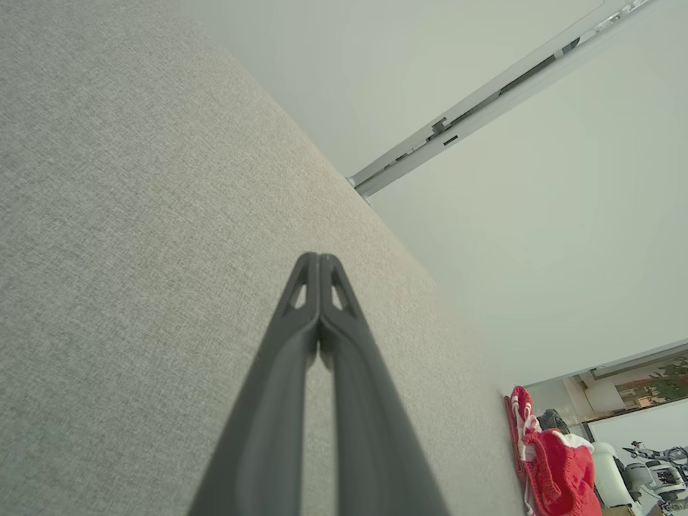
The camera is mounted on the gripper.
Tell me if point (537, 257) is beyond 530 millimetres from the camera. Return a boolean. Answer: true
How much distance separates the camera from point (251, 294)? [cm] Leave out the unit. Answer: 23.9
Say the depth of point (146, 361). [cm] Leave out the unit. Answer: 16.9
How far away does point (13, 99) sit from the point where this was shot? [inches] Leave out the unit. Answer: 6.3
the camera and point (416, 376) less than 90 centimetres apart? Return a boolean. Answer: true
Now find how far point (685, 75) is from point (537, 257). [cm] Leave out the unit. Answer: 50.7
